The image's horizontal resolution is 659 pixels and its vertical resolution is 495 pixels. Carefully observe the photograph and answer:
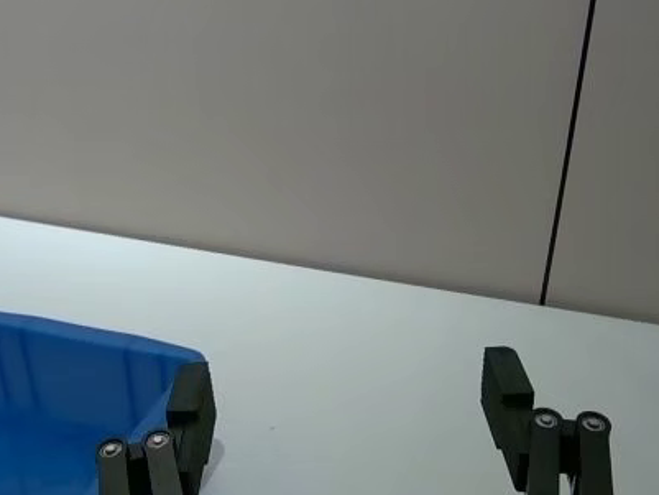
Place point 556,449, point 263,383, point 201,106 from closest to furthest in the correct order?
1. point 556,449
2. point 263,383
3. point 201,106

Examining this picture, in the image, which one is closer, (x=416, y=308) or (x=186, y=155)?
(x=416, y=308)

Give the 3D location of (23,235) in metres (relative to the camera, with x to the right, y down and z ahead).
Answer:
(-0.325, -0.012, 0.685)

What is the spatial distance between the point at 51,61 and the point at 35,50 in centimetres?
2.1

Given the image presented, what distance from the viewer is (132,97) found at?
63.4 centimetres

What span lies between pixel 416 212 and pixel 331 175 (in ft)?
0.285

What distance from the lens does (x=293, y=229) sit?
64.4cm

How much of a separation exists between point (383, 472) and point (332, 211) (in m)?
0.277

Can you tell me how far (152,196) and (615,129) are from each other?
449mm

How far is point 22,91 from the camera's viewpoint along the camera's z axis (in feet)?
2.194

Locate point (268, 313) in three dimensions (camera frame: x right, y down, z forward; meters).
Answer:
(-0.053, 0.056, 0.565)

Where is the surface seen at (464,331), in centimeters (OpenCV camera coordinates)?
(11.3, 7.0, 54.8)

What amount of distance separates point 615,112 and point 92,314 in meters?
0.462

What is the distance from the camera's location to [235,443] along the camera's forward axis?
16.76 inches

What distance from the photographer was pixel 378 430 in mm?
441

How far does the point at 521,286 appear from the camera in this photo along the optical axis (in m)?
0.594

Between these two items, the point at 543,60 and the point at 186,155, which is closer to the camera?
the point at 543,60

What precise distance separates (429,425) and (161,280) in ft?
0.967

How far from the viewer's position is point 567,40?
19.33 inches

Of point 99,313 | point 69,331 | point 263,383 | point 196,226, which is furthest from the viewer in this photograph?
point 196,226

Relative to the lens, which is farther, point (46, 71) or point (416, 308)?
point (46, 71)

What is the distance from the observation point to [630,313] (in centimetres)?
57.2

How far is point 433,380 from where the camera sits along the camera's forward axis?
19.24 inches
